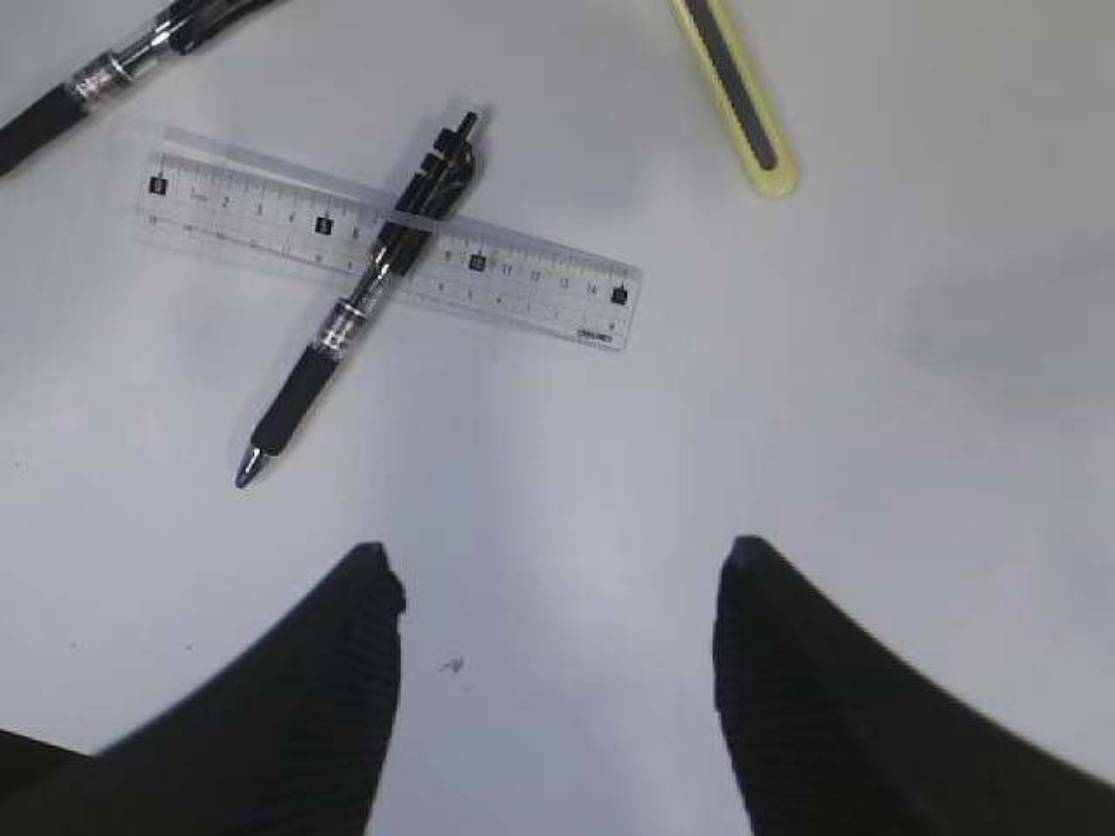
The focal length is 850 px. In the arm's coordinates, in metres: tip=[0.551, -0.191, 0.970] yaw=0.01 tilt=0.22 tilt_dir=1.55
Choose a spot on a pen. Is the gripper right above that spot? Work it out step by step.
Pen: at (443, 178)
Spot straight below the gripper: (539, 351)
Error right in the image ≈ -0.031 m
Error up in the image ≈ 0.057 m
Image right, in the arm's axes = (cos(yaw), sin(yaw)) = (cos(0.01), sin(0.01)) = (1.000, 0.010)
Image up, in the arm's axes = (-sin(yaw), cos(yaw)) = (-0.010, 1.000)
Move = error right * image right + error up * image up = -0.031 * (1.000, 0.010) + 0.057 * (-0.010, 1.000) = (-0.032, 0.057) m
Goal = tip + move = (0.551, -0.191) + (-0.032, 0.057) = (0.519, -0.134) m
Distance to move = sqrt((-0.032)^2 + 0.057^2) = 0.065 m
Lined up (within 0.02 m)? 0.065 >= 0.02, so no
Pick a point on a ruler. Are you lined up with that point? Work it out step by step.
Ruler: at (230, 204)
Spot straight below the gripper: (539, 351)
Error right in the image ≈ -0.097 m
Error up in the image ≈ 0.049 m
Image right, in the arm's axes = (cos(yaw), sin(yaw)) = (cos(0.01), sin(0.01)) = (1.000, 0.010)
Image up, in the arm's axes = (-sin(yaw), cos(yaw)) = (-0.010, 1.000)
Move = error right * image right + error up * image up = -0.097 * (1.000, 0.010) + 0.049 * (-0.010, 1.000) = (-0.097, 0.048) m
Goal = tip + move = (0.551, -0.191) + (-0.097, 0.048) = (0.454, -0.143) m
Distance to move = sqrt((-0.097)^2 + 0.048^2) = 0.108 m
Lined up (within 0.02 m)? 0.108 >= 0.02, so no
